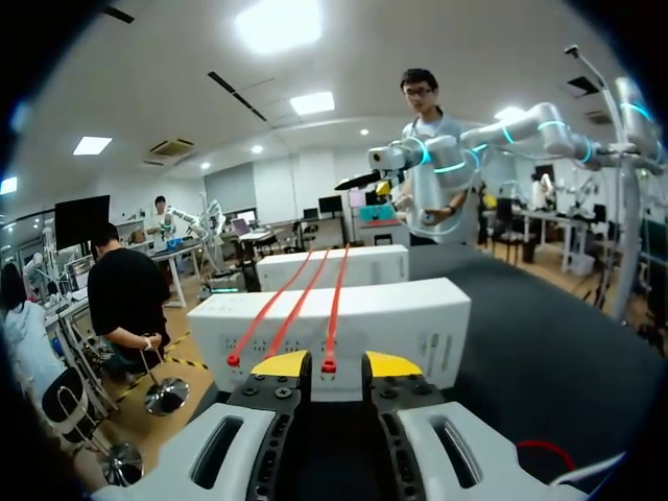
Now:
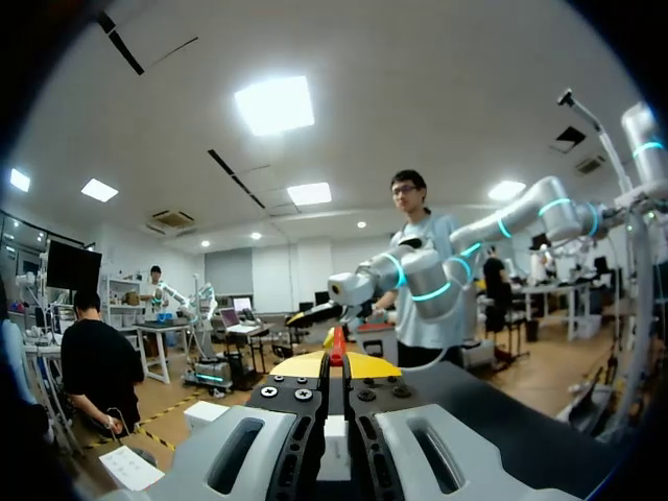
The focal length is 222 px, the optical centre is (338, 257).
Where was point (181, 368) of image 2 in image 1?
[195, 289]
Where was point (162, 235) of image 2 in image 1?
[161, 167]
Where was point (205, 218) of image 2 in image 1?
[204, 141]
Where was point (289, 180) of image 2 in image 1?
[292, 91]
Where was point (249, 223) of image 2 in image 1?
[251, 138]
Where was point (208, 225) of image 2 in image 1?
[208, 147]
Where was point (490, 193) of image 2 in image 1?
[496, 115]
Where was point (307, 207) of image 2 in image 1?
[310, 116]
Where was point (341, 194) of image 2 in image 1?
[345, 103]
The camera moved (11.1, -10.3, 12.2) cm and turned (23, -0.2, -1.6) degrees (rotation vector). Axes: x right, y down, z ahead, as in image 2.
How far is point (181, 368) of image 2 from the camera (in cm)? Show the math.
Match in image 1: (195, 289)
Lens distortion: too large to triangulate
Depth ≈ 248.7 cm
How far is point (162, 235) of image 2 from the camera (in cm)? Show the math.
Match in image 1: (161, 167)
Lens distortion: too large to triangulate
Depth ≈ 365.0 cm
